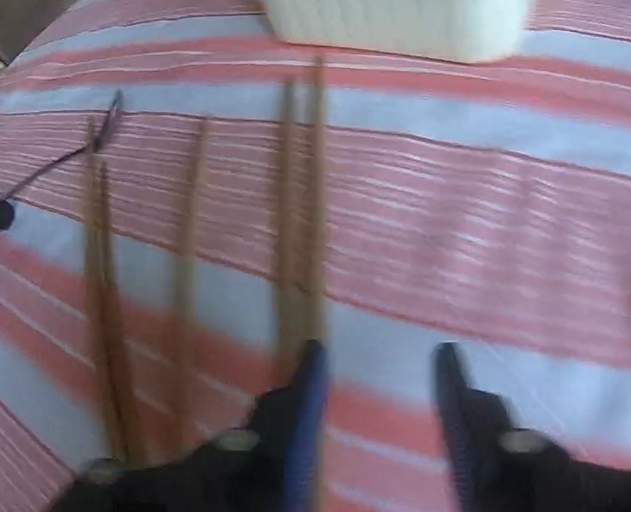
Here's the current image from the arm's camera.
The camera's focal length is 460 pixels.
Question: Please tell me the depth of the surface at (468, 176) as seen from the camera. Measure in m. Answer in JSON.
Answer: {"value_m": 0.178}

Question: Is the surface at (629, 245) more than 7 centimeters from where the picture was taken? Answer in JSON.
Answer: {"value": true}

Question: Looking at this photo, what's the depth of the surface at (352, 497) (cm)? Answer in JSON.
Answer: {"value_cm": 12.9}

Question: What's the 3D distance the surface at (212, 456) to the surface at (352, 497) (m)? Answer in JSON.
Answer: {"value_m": 0.071}

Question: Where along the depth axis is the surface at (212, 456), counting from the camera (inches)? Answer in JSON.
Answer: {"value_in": 3.0}

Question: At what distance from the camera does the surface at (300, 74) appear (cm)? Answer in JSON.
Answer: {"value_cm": 24.3}

